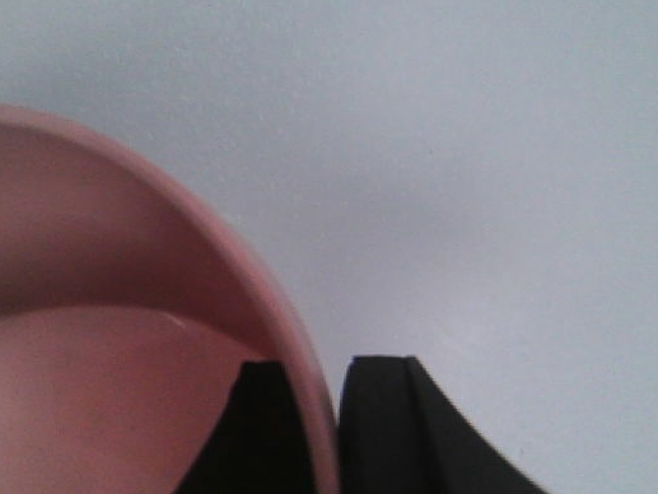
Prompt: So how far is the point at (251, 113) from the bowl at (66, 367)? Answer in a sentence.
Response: The point at (251, 113) and the bowl at (66, 367) sit about 4.3 inches from each other.

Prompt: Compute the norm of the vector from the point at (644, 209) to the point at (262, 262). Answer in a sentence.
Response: From the point at (644, 209) to the point at (262, 262) it is 5.4 inches.

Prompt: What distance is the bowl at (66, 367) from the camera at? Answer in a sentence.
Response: Along the camera's viewing axis, the bowl at (66, 367) is 6.4 inches out.

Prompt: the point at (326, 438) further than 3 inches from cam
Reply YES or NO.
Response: YES

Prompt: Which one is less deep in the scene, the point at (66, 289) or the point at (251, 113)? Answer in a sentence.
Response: In the comparison between the point at (66, 289) and the point at (251, 113), the closer to the camera is the point at (66, 289).

